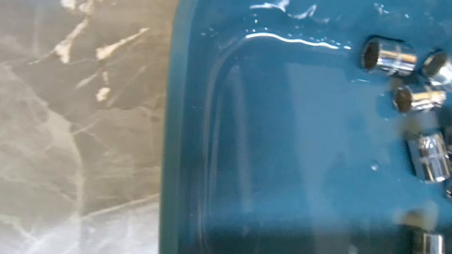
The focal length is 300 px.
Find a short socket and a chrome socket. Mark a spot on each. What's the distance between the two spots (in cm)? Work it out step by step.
Short socket: pixel (389, 55), depth ≈ 17.8 cm
Chrome socket: pixel (416, 98), depth ≈ 18.7 cm
Gap across the image ≈ 3.1 cm
Depth gap = 18.7 − 17.8 = 0.9 cm
Distance = √(gap across the image² + depth gap²) = √(3.1² + 0.9²) = 3.2 cm
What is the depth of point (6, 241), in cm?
14.0
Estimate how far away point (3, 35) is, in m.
0.14
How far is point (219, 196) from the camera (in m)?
0.16
